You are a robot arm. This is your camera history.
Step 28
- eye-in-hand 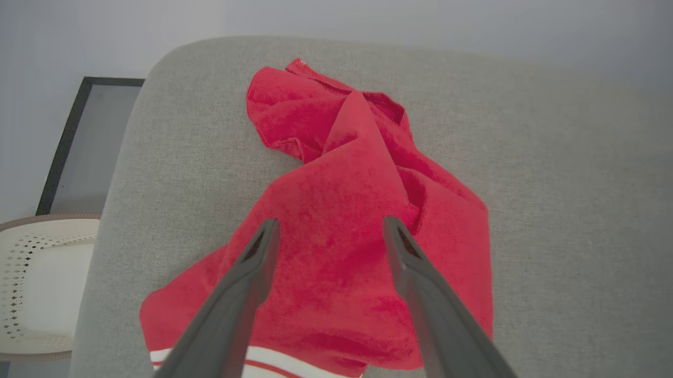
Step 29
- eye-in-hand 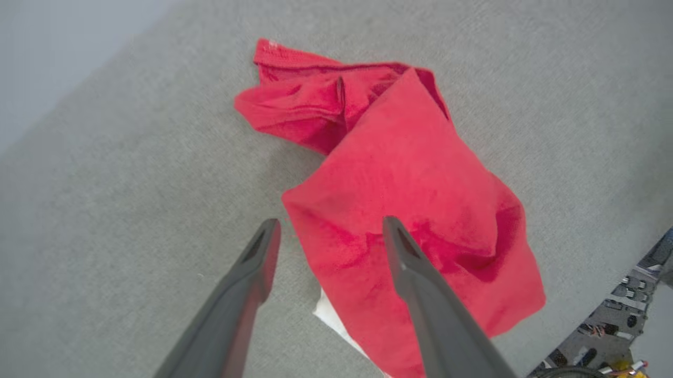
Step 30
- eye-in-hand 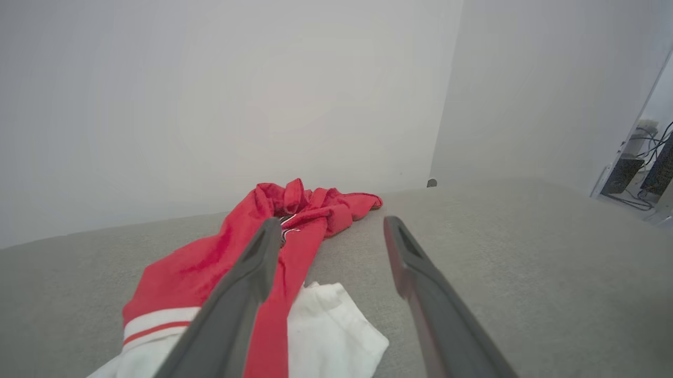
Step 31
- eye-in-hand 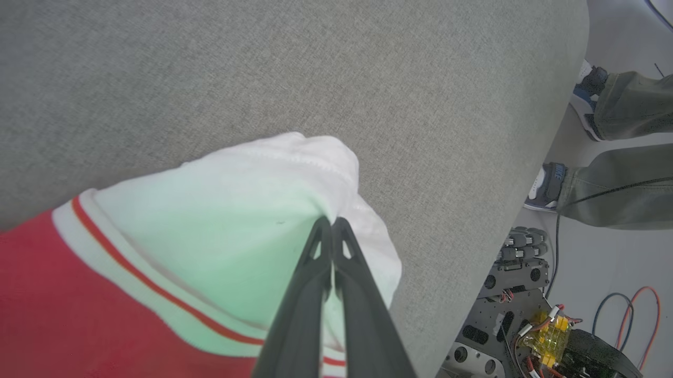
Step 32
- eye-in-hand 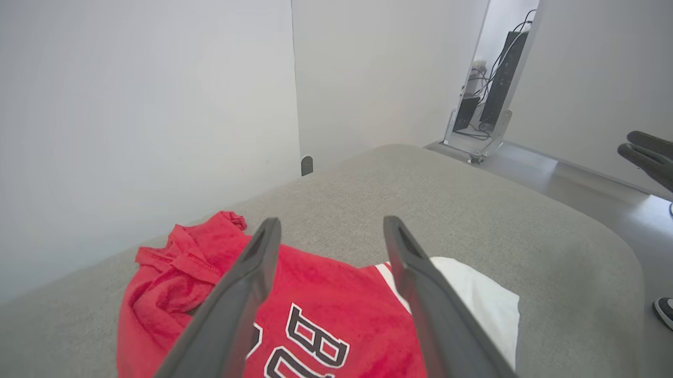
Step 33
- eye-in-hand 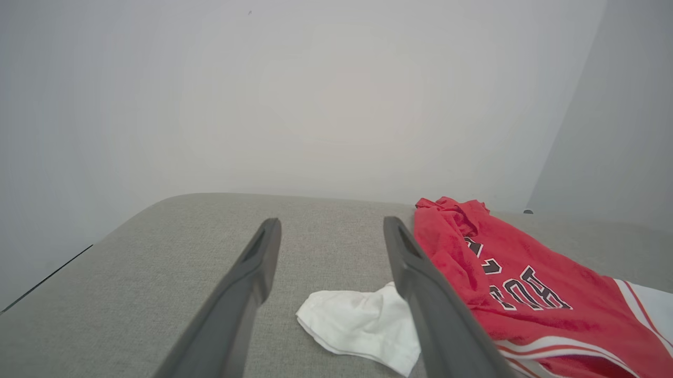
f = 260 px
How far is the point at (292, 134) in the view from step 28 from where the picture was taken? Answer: Roughly 21.5 centimetres.
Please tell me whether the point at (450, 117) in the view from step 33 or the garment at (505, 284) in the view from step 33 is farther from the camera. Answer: The point at (450, 117) in the view from step 33.
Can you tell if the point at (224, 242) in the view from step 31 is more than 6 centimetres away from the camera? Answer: Yes
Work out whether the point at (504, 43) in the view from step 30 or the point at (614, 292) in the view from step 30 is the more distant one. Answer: That's the point at (504, 43) in the view from step 30.
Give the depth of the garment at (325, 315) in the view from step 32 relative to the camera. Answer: It's 23.0 centimetres away.
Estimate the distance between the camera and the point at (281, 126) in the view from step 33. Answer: Roughly 60.7 centimetres from the viewpoint.
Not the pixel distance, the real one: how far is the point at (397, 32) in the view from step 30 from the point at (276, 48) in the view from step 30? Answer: Close to 25.7 centimetres.
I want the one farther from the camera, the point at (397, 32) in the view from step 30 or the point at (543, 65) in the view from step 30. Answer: The point at (543, 65) in the view from step 30 sits farther back.
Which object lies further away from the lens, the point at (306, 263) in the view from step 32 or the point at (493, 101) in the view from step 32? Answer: The point at (493, 101) in the view from step 32 is the farther one.
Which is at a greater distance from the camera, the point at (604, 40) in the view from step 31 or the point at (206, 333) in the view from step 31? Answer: The point at (604, 40) in the view from step 31 is the more distant one.
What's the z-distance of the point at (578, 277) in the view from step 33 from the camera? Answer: That's 26.8 centimetres.
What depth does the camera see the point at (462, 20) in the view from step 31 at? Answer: Somewhere near 19.0 centimetres.
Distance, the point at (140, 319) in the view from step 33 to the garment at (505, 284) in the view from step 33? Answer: My estimate is 36.6 centimetres.
